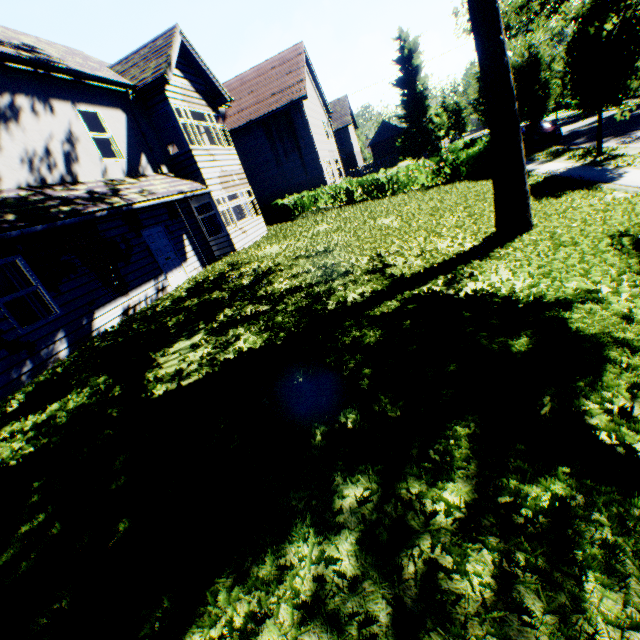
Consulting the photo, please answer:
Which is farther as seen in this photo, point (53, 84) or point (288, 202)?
point (288, 202)

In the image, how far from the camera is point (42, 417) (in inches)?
206

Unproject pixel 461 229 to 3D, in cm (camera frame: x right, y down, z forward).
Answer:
(421, -269, 952)

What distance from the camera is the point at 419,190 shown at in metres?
19.3

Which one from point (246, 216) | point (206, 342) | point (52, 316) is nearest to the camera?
point (206, 342)

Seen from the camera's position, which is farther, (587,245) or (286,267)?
(286,267)

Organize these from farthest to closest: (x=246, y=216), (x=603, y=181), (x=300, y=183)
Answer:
(x=300, y=183) → (x=246, y=216) → (x=603, y=181)

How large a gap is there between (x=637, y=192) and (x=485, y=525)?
11.2 meters

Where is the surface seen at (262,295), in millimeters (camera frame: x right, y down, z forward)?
(-1413, -602, 7863)

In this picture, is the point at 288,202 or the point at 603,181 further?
the point at 288,202

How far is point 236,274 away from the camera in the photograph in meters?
11.0

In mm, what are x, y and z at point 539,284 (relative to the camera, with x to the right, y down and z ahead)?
(3708, -600, 5406)

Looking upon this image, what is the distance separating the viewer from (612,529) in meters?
2.04

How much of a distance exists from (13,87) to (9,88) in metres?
0.13

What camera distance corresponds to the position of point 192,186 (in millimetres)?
12469

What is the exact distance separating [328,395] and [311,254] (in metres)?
7.66

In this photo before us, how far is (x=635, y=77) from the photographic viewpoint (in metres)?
11.6

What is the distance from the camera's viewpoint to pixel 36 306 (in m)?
7.76

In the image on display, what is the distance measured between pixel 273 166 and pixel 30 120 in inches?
715

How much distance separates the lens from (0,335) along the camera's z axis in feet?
22.3

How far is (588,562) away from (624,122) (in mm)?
28748

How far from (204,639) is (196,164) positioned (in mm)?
14505

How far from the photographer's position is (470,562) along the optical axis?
2074mm
